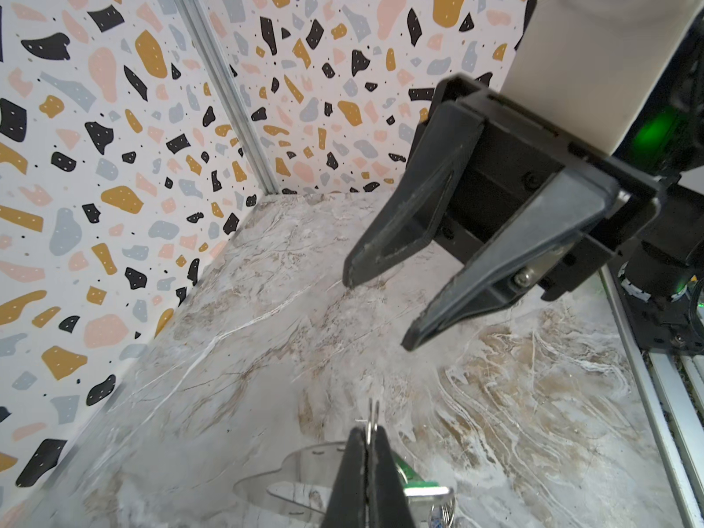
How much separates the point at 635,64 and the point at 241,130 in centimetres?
79.9

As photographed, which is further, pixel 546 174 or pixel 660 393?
pixel 660 393

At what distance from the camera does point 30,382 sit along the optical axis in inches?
16.24

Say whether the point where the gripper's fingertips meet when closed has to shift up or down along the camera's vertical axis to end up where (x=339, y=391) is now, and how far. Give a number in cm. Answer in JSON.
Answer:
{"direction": "down", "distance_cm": 10.7}

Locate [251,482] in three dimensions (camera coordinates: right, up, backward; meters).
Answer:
(-0.119, -0.242, -0.344)

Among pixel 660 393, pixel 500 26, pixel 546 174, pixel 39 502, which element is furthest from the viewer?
pixel 500 26

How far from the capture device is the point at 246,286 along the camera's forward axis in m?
0.582

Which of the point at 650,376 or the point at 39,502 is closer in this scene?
the point at 650,376

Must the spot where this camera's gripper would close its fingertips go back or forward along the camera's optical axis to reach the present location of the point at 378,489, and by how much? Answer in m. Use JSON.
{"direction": "back", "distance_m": 0.026}

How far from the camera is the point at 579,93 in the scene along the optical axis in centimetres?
11.2

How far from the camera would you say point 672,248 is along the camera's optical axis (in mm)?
311

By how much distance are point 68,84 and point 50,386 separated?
1.332 feet

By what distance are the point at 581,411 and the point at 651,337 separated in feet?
0.440

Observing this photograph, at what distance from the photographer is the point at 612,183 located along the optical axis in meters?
0.102

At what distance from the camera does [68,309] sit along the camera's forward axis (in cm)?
45.3

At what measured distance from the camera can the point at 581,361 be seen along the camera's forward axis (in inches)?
13.86

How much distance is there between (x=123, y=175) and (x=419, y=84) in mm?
561

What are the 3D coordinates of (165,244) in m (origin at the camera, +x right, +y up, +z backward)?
(-0.363, 0.033, -0.593)

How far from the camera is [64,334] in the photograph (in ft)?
1.468

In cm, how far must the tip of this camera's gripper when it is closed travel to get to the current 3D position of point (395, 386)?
31.3

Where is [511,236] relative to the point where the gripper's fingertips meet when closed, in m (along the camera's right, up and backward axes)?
(0.050, 0.064, -0.006)

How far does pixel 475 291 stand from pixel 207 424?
1.443 ft

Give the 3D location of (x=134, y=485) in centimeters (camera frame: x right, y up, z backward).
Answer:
(-27.5, -26.2, -37.2)

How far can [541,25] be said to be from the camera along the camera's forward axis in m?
0.114

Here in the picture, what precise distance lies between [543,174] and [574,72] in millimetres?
36

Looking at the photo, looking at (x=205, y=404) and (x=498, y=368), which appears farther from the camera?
(x=205, y=404)

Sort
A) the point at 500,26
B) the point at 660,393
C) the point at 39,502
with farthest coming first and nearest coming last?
1. the point at 500,26
2. the point at 39,502
3. the point at 660,393
